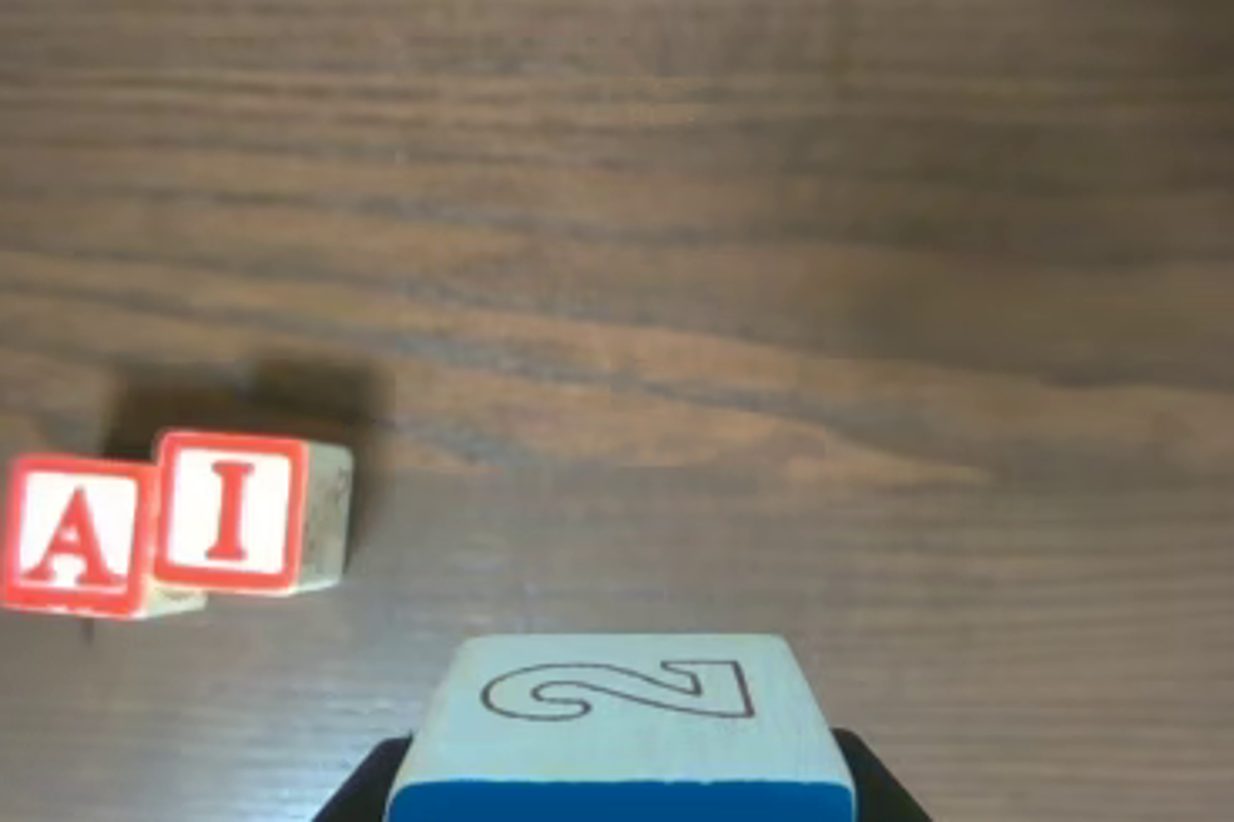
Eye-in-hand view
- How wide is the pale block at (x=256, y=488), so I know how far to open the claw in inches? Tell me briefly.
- Around 1.4 inches across.
